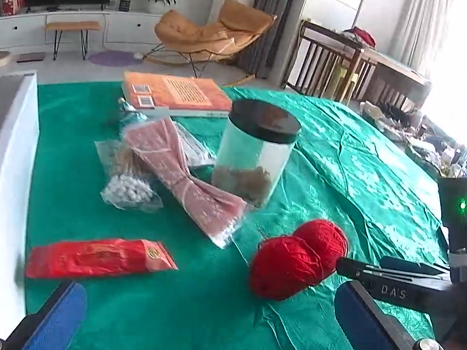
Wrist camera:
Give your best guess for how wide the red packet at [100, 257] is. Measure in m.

0.033 m.

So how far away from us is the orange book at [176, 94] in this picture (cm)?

54.6 cm.

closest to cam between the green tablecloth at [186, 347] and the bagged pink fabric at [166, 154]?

The green tablecloth.

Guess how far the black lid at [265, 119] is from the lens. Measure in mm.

315 mm.

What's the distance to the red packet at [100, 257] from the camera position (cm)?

24.0 cm.

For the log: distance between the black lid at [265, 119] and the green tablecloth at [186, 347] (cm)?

24.4 cm.

